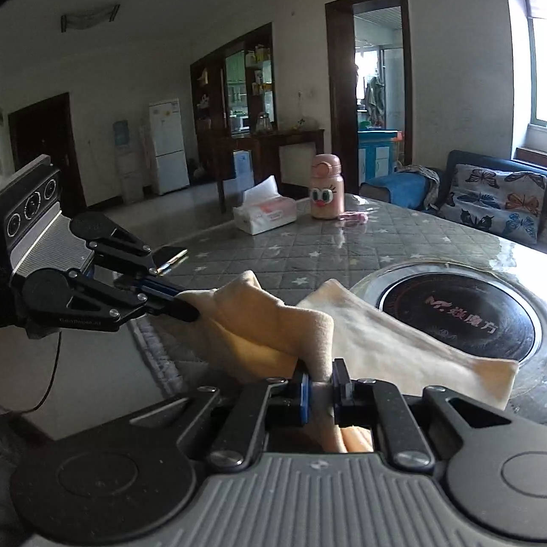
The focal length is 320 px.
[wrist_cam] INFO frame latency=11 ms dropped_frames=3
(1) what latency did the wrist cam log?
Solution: The logged frame latency was 11 ms.
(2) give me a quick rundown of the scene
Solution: Two black grippers are holding a cream cloth over a table with a grey quilted cover. A few household items sit on the table, including a tissue pack and a bottle with a cartoon face. Behind it is a living area with a sofa, a white fridge and dark wooden door frames.
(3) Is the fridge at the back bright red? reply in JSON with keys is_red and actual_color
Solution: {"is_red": false, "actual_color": "white"}
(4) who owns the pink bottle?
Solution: Can't tell from the photo.
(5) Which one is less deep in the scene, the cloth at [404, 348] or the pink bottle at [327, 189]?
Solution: The cloth
